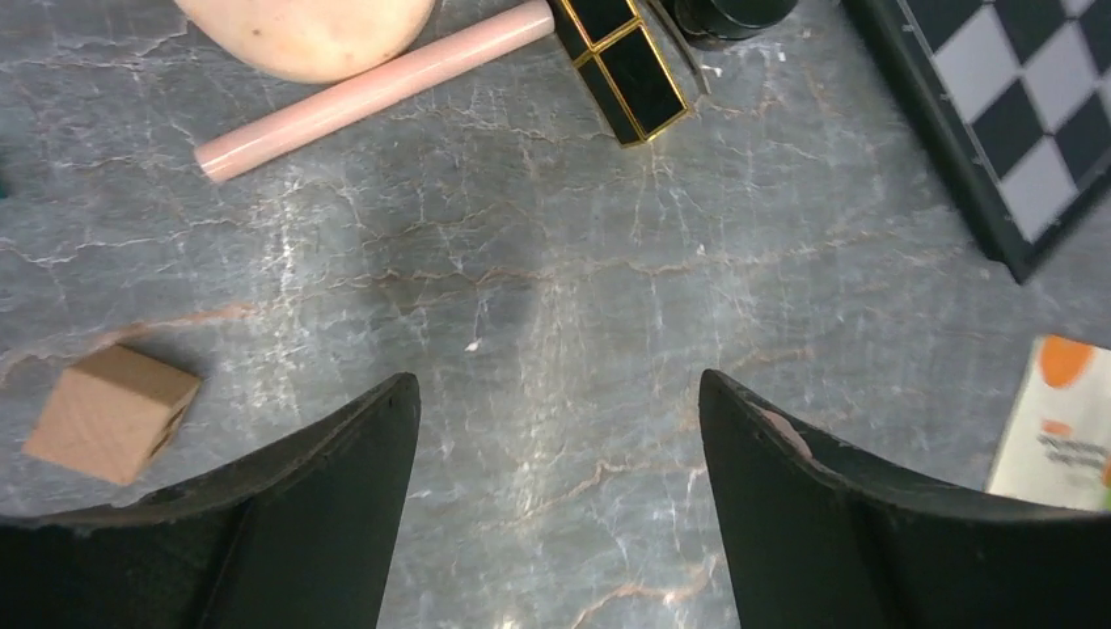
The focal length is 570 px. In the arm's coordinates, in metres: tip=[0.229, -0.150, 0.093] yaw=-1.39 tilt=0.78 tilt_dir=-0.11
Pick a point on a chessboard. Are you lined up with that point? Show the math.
Chessboard: pixel (997, 66)
Where the gripper would land if it went straight down: (501, 334)
Gap right in the picture ≈ 0.218 m
Gap up in the picture ≈ 0.114 m
Picture right, in the arm's axes = (cos(yaw), sin(yaw)) = (cos(-1.39), sin(-1.39)) = (0.180, -0.984)
Picture up, in the arm's axes = (-sin(yaw), cos(yaw)) = (0.984, 0.180)
Move = gap right * picture right + gap up * picture up = 0.218 * (0.180, -0.984) + 0.114 * (0.984, 0.180) = (0.151, -0.194) m
New position = tip + move = (0.229, -0.150) + (0.151, -0.194) = (0.380, -0.344) m
Distance to move = sqrt(0.151^2 + (-0.194)^2) = 0.246 m
Lined up (within 0.02 m)? 0.246 >= 0.02, so no
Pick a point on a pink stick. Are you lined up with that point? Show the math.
Pink stick: pixel (452, 55)
Where the gripper would land if it went straight down: (501, 334)
Gap right in the picture ≈ -0.018 m
Gap up in the picture ≈ 0.102 m
Picture right, in the arm's axes = (cos(yaw), sin(yaw)) = (cos(-1.39), sin(-1.39)) = (0.180, -0.984)
Picture up, in the arm's axes = (-sin(yaw), cos(yaw)) = (0.984, 0.180)
Move = gap right * picture right + gap up * picture up = -0.018 * (0.180, -0.984) + 0.102 * (0.984, 0.180) = (0.097, 0.036) m
New position = tip + move = (0.229, -0.150) + (0.097, 0.036) = (0.326, -0.114) m
Distance to move = sqrt(0.097^2 + 0.036^2) = 0.103 m
Lined up (within 0.02 m)? 0.103 >= 0.02, so no
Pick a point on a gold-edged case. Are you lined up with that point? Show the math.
Gold-edged case: pixel (619, 62)
Where the gripper would land if it went straight down: (501, 334)
Gap right in the picture ≈ 0.040 m
Gap up in the picture ≈ 0.101 m
Picture right, in the arm's axes = (cos(yaw), sin(yaw)) = (cos(-1.39), sin(-1.39)) = (0.180, -0.984)
Picture up, in the arm's axes = (-sin(yaw), cos(yaw)) = (0.984, 0.180)
Move = gap right * picture right + gap up * picture up = 0.040 * (0.180, -0.984) + 0.101 * (0.984, 0.180) = (0.107, -0.021) m
New position = tip + move = (0.229, -0.150) + (0.107, -0.021) = (0.336, -0.171) m
Distance to move = sqrt(0.107^2 + (-0.021)^2) = 0.109 m
Lined up (within 0.02 m)? 0.109 >= 0.02, so no
